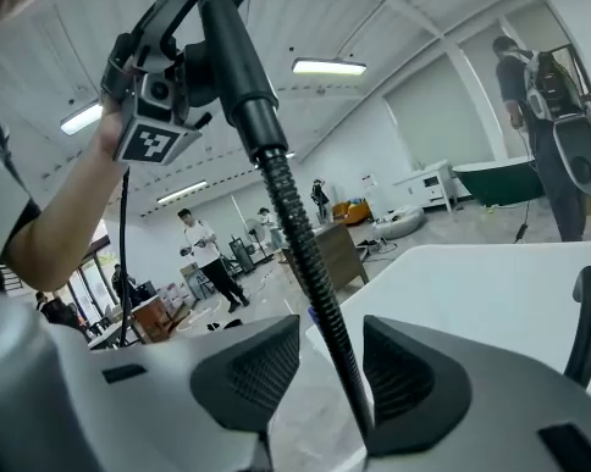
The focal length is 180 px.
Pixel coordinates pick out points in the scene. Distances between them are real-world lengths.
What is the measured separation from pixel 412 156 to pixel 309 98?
2.258m

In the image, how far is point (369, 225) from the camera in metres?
4.087

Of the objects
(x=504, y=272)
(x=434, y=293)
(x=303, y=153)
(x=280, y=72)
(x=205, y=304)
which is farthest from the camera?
(x=303, y=153)

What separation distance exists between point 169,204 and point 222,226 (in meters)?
1.798

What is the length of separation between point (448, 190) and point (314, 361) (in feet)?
10.376

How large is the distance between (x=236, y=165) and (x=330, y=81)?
10.229 feet

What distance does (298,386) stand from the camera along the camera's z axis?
3.644 feet

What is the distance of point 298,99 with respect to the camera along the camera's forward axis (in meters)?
2.609

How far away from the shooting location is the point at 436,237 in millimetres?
1905

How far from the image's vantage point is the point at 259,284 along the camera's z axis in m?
3.780

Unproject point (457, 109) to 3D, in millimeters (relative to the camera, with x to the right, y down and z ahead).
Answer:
(2510, -2098, 1887)

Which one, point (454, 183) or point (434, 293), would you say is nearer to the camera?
point (434, 293)

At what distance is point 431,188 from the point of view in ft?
8.201

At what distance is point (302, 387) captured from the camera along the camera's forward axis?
1.083 meters

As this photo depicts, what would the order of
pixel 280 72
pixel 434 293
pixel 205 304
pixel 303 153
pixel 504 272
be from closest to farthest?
1. pixel 504 272
2. pixel 434 293
3. pixel 280 72
4. pixel 205 304
5. pixel 303 153

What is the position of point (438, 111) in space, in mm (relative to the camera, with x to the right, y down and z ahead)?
(2354, -2174, 2173)

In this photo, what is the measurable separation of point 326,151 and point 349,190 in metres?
1.352

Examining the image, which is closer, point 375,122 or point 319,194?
point 375,122

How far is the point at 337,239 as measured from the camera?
164.8 cm

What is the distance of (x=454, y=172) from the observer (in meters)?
1.977

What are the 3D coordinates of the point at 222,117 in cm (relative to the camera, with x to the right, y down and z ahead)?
(-124.5, -187.7, 268.6)

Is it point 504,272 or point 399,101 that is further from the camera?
point 399,101

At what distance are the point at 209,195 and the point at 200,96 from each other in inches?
239.84
